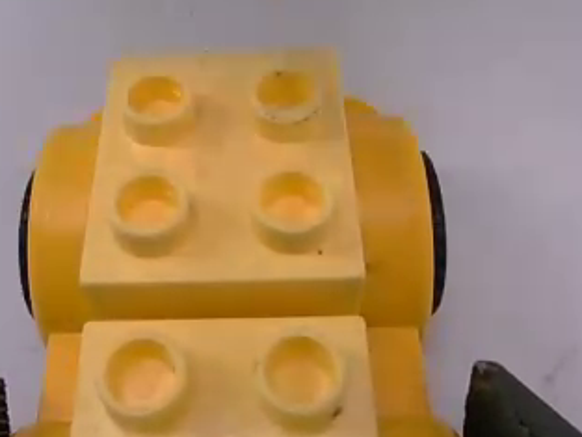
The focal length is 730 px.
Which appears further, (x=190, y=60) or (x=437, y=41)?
(x=437, y=41)

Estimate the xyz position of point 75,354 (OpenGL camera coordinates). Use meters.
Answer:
(-0.028, -0.017, -0.093)

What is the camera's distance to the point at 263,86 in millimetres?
92

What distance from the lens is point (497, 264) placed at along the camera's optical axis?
0.131 metres

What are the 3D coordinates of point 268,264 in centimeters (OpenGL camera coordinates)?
(-0.3, -0.5, -8.3)

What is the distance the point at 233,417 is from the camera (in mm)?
77

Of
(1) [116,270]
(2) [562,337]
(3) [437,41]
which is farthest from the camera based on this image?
(3) [437,41]

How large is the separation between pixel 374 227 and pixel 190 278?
28mm

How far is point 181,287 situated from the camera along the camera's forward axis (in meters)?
0.082

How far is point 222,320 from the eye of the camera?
0.082m

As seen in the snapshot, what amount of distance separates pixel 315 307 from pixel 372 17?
9.6 centimetres

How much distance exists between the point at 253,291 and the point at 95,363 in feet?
0.062

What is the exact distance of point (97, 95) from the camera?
150mm

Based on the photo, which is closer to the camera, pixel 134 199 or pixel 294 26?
pixel 134 199

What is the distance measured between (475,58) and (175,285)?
9.9cm

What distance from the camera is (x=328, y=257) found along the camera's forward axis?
0.084m

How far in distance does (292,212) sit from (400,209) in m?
0.019

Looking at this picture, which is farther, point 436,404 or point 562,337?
point 562,337

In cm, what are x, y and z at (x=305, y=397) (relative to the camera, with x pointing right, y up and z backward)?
(0.1, -1.8, -7.9)

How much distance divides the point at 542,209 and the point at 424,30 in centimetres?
4.8

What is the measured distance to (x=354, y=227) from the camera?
0.281 feet

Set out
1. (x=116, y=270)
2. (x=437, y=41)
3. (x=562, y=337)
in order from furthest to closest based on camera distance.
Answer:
1. (x=437, y=41)
2. (x=562, y=337)
3. (x=116, y=270)

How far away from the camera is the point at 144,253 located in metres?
0.082
